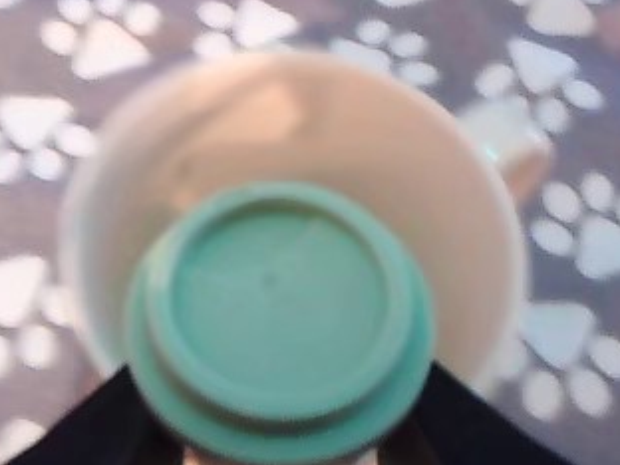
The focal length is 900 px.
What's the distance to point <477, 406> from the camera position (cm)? Roughly 10.7 centimetres.
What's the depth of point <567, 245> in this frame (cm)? Somewhere near 24.8 centimetres.
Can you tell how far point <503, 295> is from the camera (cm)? Somewhere near 16.0 centimetres.
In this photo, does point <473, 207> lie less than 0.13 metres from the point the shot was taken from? no
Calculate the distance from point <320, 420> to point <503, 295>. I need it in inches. 2.8 inches
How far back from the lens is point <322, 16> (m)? Close to 0.277 metres.
